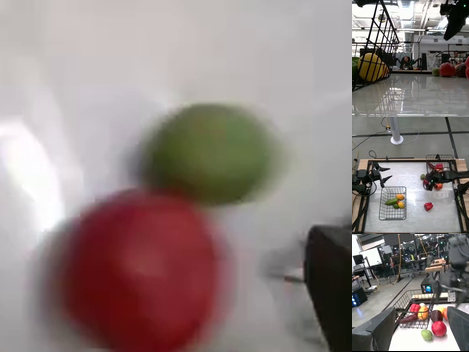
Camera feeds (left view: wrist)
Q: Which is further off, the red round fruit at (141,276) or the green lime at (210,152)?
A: green lime
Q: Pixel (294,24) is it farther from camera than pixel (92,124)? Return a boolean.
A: true
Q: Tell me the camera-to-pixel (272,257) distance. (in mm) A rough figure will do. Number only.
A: 290
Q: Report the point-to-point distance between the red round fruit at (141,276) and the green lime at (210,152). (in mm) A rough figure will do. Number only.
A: 64
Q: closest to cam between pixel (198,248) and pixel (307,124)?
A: pixel (198,248)
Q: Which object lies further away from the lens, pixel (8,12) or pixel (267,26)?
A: pixel (267,26)
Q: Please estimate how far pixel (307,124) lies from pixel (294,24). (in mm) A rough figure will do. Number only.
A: 54
